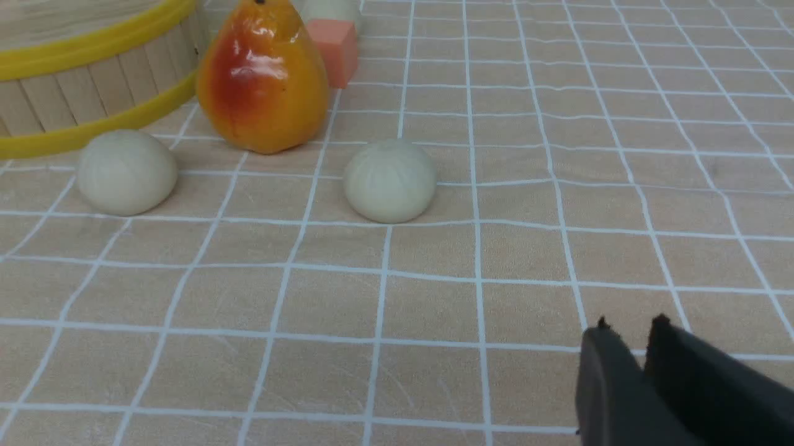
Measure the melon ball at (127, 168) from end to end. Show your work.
Actual size ≈ 4.8 cm
Edges: (127, 129), (127, 215)
Apparent size = 215 - 129 = 86 px
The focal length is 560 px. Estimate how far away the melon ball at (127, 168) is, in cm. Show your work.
Depth = focal length × actual size / apparent size = 560 × 4.8 / 86 = 31.3 cm
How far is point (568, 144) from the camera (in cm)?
36.7
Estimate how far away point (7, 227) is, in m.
0.307
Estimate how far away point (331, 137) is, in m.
0.372
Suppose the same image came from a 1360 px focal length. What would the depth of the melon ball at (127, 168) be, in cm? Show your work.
Depth = focal length × actual size / apparent size = 1360 × 4.8 / 86 = 75.9 cm
